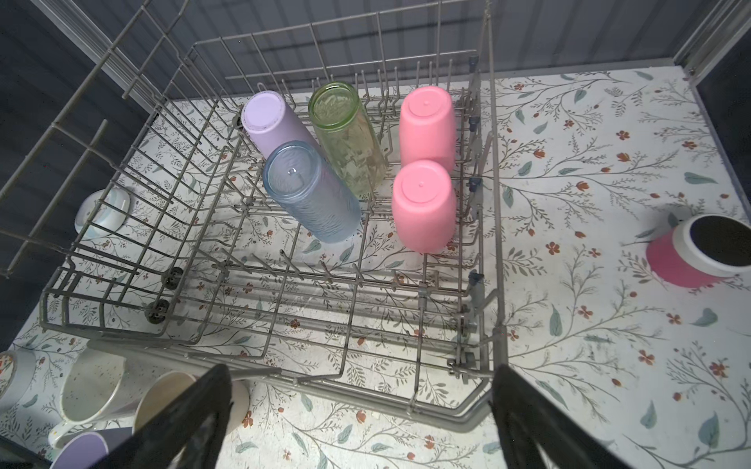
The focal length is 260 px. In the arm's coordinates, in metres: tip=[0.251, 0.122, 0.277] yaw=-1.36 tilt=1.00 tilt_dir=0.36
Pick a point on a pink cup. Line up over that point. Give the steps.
Pink cup: pixel (426, 114)
Going straight down, the gripper lands at: (408, 384)
Offset right in the picture ~ 0.055 m
Offset up in the picture ~ 0.252 m
Picture right, in the arm's axes = (cos(yaw), sin(yaw)) = (cos(-1.36), sin(-1.36)) = (0.209, -0.978)
Picture up, in the arm's axes = (-sin(yaw), cos(yaw)) = (0.978, 0.209)
Move = offset right * picture right + offset up * picture up = 0.055 * (0.209, -0.978) + 0.252 * (0.978, 0.209) = (0.258, -0.001) m
Goal = tip + move = (0.251, 0.122) + (0.258, -0.001) = (0.509, 0.121) m
Length of the move = sqrt(0.258**2 + (-0.001)**2) = 0.258 m
Already lined up (within 0.02 m)? 0.258 >= 0.02, so no
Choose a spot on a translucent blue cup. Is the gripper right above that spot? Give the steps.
Translucent blue cup: pixel (303, 184)
Going straight down, the gripper lands at: (408, 384)
Offset right in the picture ~ -0.078 m
Offset up in the picture ~ 0.166 m
Picture right, in the arm's axes = (cos(yaw), sin(yaw)) = (cos(-1.36), sin(-1.36)) = (0.209, -0.978)
Picture up, in the arm's axes = (-sin(yaw), cos(yaw)) = (0.978, 0.209)
Move = offset right * picture right + offset up * picture up = -0.078 * (0.209, -0.978) + 0.166 * (0.978, 0.209) = (0.146, 0.111) m
Goal = tip + move = (0.251, 0.122) + (0.146, 0.111) = (0.397, 0.233) m
Length of the move = sqrt(0.146**2 + 0.111**2) = 0.183 m
Lined up (within 0.02 m)? 0.183 >= 0.02, so no
